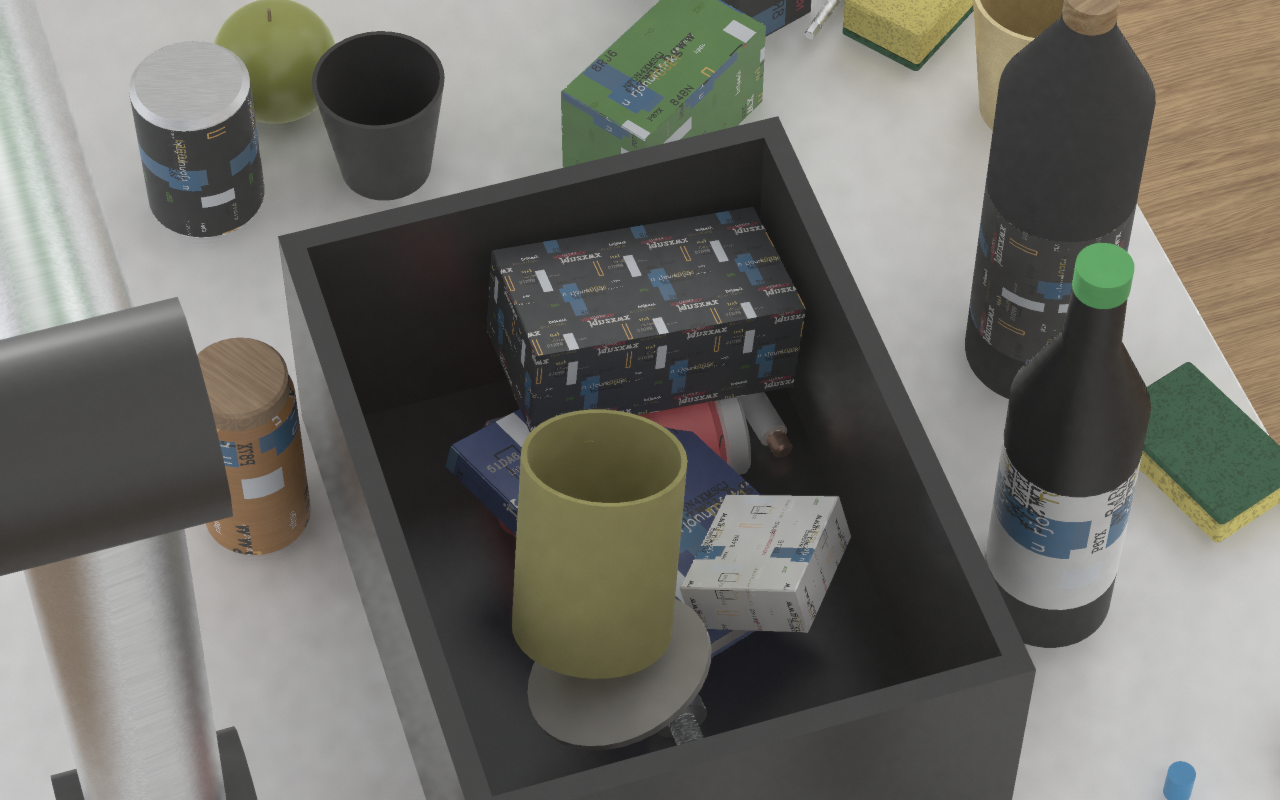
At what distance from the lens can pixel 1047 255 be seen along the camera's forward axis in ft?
6.163

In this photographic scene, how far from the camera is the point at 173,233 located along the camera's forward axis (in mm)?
2071

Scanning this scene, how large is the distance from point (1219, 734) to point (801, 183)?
1.289 ft

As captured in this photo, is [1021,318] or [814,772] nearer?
[814,772]

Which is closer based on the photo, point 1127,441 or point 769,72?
point 1127,441

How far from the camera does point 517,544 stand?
1712mm

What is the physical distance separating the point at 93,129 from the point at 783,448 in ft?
1.694

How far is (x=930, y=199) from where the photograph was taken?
2.090 meters

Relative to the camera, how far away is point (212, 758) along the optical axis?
1.528 meters

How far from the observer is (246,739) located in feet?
6.058

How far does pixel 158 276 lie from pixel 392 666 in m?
0.361

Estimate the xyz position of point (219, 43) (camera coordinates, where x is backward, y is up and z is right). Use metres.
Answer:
(-2.088, 0.228, -0.269)

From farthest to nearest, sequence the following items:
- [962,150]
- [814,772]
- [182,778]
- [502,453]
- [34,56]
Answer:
1. [962,150]
2. [502,453]
3. [814,772]
4. [182,778]
5. [34,56]

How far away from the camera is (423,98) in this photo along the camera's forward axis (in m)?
2.083

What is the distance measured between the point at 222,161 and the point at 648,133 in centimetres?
26.4

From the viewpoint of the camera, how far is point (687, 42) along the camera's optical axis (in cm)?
207.2

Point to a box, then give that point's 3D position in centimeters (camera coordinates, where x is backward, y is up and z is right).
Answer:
(665, 81), at (-205.2, 20.0, 1.6)

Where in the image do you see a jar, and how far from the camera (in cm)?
(257,445), 183.2 cm

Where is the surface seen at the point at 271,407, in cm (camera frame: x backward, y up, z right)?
(-181.9, -0.4, -20.5)
